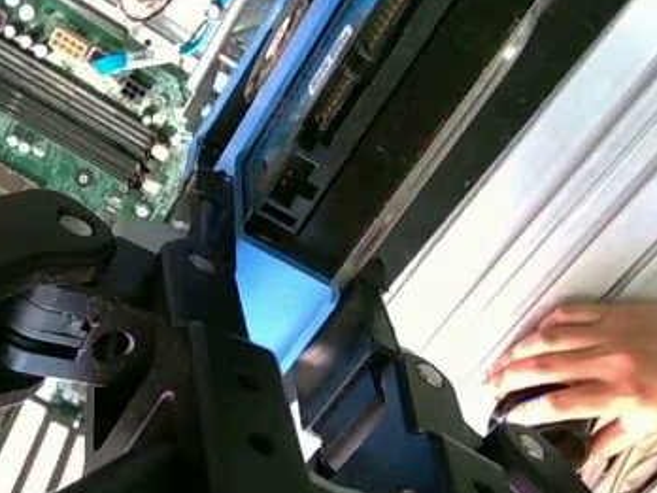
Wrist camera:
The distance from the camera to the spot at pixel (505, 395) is 507 millimeters.
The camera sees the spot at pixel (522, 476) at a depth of 114 millimeters.
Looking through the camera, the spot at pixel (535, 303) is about 502 millimeters away.
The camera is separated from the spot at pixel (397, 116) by 145 millimeters.
